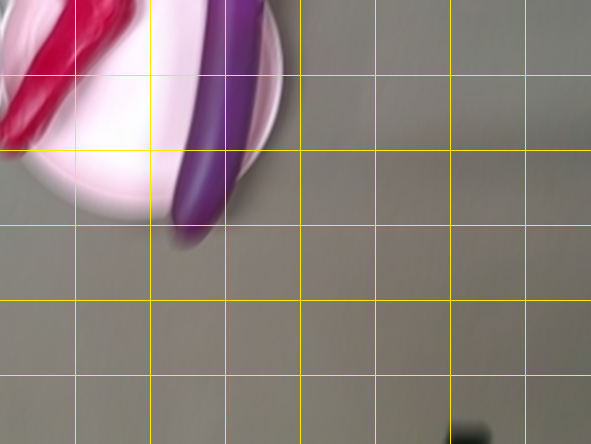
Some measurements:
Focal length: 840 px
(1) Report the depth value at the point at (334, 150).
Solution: Looks like 61.0 centimeters.
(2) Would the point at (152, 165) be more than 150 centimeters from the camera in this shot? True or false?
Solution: false
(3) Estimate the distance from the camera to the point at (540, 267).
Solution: Close to 63.9 centimeters.
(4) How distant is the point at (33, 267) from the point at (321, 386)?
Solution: Close to 24.4 centimeters.
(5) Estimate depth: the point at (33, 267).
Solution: The point at (33, 267) sits about 64.4 centimeters away.
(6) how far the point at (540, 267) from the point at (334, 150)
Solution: About 17.8 centimeters apart.
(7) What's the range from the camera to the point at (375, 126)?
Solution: Roughly 60.3 centimeters.
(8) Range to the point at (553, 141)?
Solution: About 60.6 centimeters from the camera.
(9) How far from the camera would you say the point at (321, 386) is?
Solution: 67.5 centimeters from the camera.
